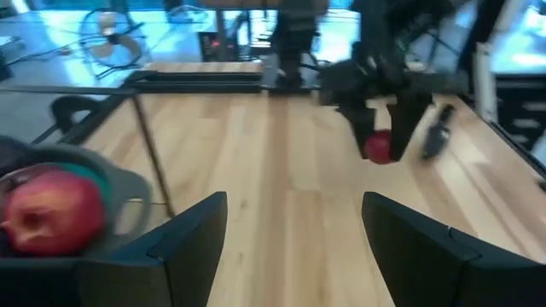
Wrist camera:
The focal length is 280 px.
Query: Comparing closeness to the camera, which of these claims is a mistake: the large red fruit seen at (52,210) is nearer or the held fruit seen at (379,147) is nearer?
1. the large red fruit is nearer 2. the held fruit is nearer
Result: 2.
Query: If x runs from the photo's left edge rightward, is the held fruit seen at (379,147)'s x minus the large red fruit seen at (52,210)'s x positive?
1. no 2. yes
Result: 2.
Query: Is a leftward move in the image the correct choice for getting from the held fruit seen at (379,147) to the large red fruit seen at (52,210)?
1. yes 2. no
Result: 1.
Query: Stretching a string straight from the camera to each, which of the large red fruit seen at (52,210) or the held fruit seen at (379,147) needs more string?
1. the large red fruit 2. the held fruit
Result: 2.
